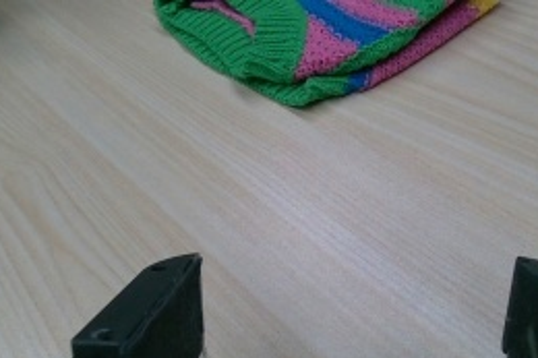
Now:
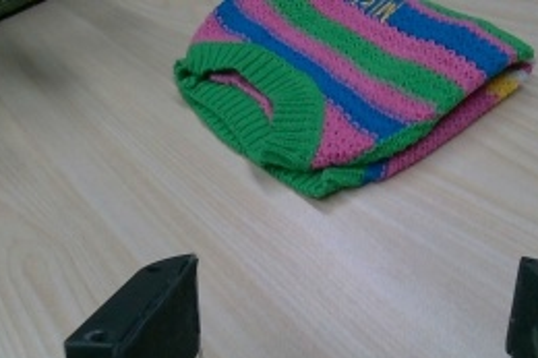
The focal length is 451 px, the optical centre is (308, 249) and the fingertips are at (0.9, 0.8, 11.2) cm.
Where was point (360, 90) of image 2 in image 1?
[342, 5]
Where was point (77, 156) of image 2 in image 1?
[56, 83]
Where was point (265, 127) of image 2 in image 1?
[248, 45]
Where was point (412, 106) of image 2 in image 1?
[394, 14]
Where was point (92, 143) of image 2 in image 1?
[71, 72]
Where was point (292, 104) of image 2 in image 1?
[275, 19]
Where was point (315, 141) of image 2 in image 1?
[298, 50]
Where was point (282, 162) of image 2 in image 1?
[265, 74]
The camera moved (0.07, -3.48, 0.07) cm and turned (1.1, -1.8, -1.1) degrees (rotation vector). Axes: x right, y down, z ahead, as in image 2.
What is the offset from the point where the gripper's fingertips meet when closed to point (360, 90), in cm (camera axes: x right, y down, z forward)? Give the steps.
In image 1: (342, 5)
Lens distortion: small
Without the rotation = (342, 5) rotated by (-1.1, 1.8, 1.1) degrees = (360, 16)
Disparity in y = 16 − 90 = -74 px
Pixels from centre = 16 − 249 = -233 px
Depth = (focal length × move down − pixels from centre × move ahead) ÷ disparity = (451 × (-3.48) − (-233) × 0.07) ÷ (-74) = (-1569.48 − (-16.31)) ÷ (-74) = -1553.17 ÷ (-74) = 21.0 cm
Right of the camera = (x − centre x) × depth ÷ focal length = (360 − 308) × 21.0 ÷ 451 = 2.4 cm
Down from the camera = (y − centre y) × depth ÷ focal length = (90 − 249) × 21.0 ÷ 451 = -7.4 cm
From the fingertips = (right, down, depth) − fingertips = (2.4, -7.4, 21.0) − (0.9, 0.8, 11.2) = (1.5, -8.2, 9.8) cm
Between the fingers? no
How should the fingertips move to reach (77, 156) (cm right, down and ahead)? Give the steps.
In image 1: (56, 83)
Lens distortion: small
Without the rotation = (56, 83) rotated by (-1.1, 1.8, 1.1) degrees = (79, 91)
Disparity in y = 91 − 156 = -65 px
Pixels from centre = 91 − 249 = -158 px
Depth = (focal length × move down − pixels from centre × move ahead) ÷ disparity = (451 × (-3.48) − (-158) × 0.07) ÷ (-65) = (-1569.48 − (-11.06)) ÷ (-65) = -1558.42 ÷ (-65) = 24.0 cm
Right of the camera = (x − centre x) × depth ÷ focal length = (77 − 308) × 24.0 ÷ 451 = -12.3 cm
Down from the camera = (y − centre y) × depth ÷ focal length = (156 − 249) × 24.0 ÷ 451 = -4.9 cm
From the fingertips = (right, down, depth) − fingertips = (-12.3, -4.9, 24.0) − (0.9, 0.8, 11.2) = (-13.2, -5.7, 12.8) cm
Between the fingers? no
